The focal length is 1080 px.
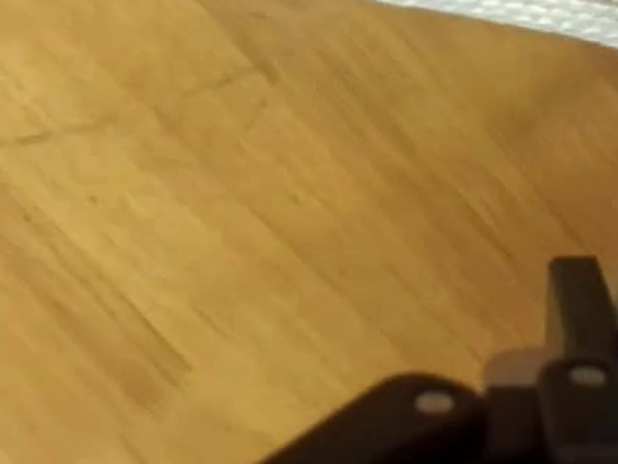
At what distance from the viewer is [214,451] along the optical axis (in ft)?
1.11

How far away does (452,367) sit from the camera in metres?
0.31

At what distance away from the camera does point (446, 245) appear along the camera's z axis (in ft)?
0.96

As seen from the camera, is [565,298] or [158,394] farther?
[158,394]

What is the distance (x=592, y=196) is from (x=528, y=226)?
0.061ft

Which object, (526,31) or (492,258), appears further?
(492,258)

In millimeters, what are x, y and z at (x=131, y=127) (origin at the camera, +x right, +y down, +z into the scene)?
(-47, -29, 298)

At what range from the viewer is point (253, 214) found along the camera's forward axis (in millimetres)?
301

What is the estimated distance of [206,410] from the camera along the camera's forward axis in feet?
1.09

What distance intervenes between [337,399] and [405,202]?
68 millimetres

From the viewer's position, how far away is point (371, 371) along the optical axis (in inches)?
12.37

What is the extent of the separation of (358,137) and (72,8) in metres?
0.08

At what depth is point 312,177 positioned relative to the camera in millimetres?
292

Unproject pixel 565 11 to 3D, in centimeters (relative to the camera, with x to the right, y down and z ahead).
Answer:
(6.1, -5.3, 24.9)

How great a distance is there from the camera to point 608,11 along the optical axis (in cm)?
24.7

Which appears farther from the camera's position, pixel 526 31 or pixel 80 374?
pixel 80 374

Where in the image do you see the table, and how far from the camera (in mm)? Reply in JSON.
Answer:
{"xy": [308, 161], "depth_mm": 290}

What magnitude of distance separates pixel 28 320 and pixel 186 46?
0.333 feet
